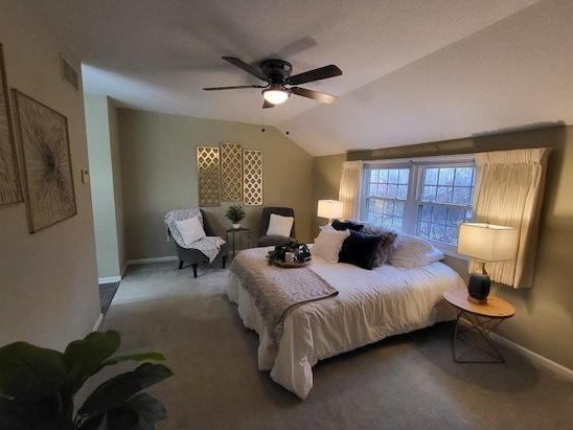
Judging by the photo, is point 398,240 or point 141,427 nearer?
point 141,427

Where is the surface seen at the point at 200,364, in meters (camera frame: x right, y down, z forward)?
(-0.69, 1.21, 2.17)

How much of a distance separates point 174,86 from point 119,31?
3.66 ft

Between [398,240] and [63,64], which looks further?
[398,240]

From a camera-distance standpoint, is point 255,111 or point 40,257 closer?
point 40,257

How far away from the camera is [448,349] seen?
2.35 meters

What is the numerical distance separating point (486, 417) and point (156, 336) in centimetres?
268

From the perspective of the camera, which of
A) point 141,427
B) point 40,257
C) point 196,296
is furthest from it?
point 196,296

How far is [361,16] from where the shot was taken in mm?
1716

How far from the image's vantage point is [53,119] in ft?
6.37

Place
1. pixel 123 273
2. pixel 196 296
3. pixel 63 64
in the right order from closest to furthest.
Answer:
pixel 63 64 < pixel 196 296 < pixel 123 273

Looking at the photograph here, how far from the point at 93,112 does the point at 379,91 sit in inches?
139

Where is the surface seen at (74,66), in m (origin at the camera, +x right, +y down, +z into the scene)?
(-1.78, -1.24, 2.42)

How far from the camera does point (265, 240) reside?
15.1ft

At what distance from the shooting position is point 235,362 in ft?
7.20

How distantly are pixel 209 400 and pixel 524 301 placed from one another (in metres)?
2.76

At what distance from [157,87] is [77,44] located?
990 millimetres

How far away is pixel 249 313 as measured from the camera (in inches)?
103

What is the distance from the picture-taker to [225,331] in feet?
8.74

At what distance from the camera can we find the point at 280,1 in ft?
5.34

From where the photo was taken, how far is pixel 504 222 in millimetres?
2377

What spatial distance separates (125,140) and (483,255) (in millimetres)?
4907

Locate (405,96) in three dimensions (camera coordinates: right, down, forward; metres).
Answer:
(1.22, -1.20, 2.77)
